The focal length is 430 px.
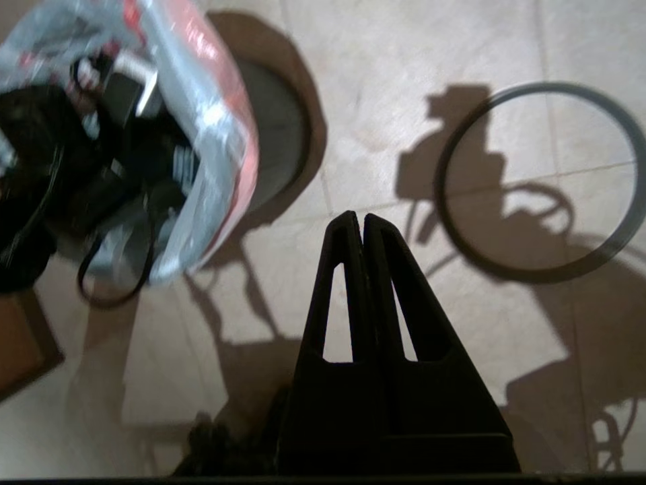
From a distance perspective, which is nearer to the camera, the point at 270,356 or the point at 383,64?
the point at 383,64

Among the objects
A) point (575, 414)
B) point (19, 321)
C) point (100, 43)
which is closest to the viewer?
point (100, 43)

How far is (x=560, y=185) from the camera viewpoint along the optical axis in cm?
54.7

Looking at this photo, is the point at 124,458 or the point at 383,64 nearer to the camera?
the point at 383,64

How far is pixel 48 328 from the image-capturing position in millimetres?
853

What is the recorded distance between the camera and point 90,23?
366 mm

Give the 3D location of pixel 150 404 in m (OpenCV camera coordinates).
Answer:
(-0.335, 0.314, 0.845)

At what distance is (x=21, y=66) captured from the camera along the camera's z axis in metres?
0.392

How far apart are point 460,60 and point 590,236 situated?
11.01 inches

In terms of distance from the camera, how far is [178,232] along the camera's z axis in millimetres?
381

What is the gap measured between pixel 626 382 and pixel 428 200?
14.75 inches

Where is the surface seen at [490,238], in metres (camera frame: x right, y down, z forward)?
(0.227, -0.005, 0.589)

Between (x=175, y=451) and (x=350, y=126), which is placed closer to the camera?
(x=350, y=126)

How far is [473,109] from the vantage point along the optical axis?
55.0cm

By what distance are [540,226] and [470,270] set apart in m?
0.108

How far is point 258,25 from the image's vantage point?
59.4cm

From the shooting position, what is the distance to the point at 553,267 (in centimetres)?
57.8

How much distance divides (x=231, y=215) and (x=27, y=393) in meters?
0.870

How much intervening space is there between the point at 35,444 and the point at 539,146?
3.822 ft

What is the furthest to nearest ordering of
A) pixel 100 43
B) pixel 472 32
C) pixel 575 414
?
pixel 575 414, pixel 472 32, pixel 100 43

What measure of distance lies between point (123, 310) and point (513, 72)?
0.736 m

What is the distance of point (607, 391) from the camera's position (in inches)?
23.81

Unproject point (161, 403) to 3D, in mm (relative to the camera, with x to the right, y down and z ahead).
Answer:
(-311, 308, 837)
